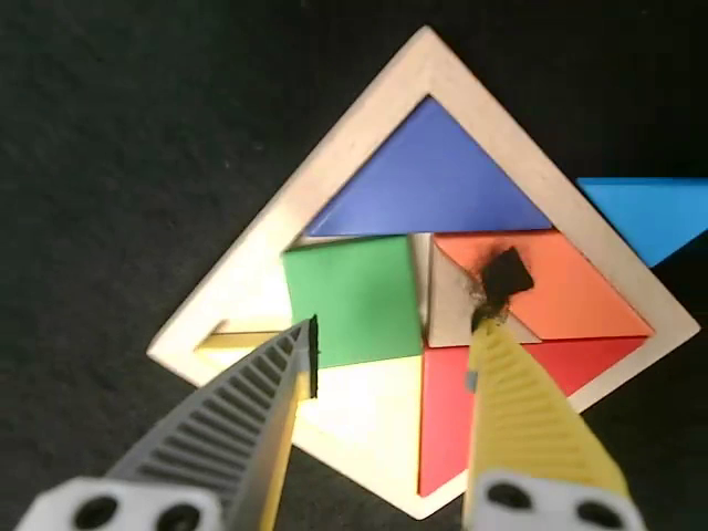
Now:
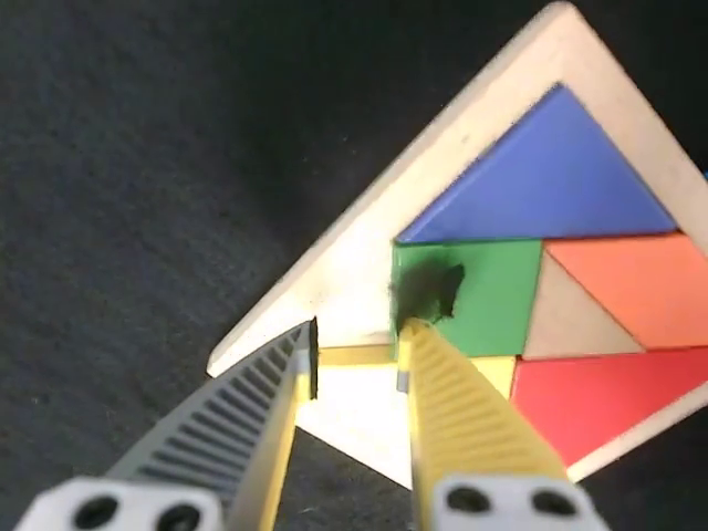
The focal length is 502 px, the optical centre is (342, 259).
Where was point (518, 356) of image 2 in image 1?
[427, 342]
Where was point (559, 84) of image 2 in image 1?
[428, 95]
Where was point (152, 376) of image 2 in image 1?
[104, 357]
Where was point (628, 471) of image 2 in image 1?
hidden
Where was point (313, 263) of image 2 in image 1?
[234, 253]
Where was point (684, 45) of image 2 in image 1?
[543, 62]
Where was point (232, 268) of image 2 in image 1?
[171, 259]
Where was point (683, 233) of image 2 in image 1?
[558, 231]
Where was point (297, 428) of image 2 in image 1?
hidden
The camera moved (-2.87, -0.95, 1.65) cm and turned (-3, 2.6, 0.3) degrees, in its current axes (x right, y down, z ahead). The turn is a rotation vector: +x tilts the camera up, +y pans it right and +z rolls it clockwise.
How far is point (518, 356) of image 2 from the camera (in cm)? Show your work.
Match in image 1: (427, 342)
Lens distortion: small
Corrected for the turn = (427, 342) rotated by (3, -2.6, -0.3) degrees = (404, 314)
Parallax in x = 404 - 518 = -114 px
Pixels from centre = 404 - 342 = 62 px
Depth = (focal length × move right - pixels from centre × move ahead) / parallax = (502 × (-2.87) - 62 × 1.65) / (-114) = (-1440.74 - 102.3) / (-114) = -1543.04 / (-114) = 13.5 cm
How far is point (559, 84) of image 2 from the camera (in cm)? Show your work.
Match in image 1: (428, 95)
Lens distortion: small
Corrected for the turn = (428, 95) rotated by (3, -2.6, -0.3) degrees = (405, 66)
Parallax in x = 405 - 559 = -154 px
Pixels from centre = 405 - 342 = 63 px
Depth = (focal length × move right - pixels from centre × move ahead) / parallax = (502 × (-2.87) - 63 × 1.65) / (-154) = (-1440.74 - 103.95) / (-154) = -1544.69 / (-154) = 10.0 cm
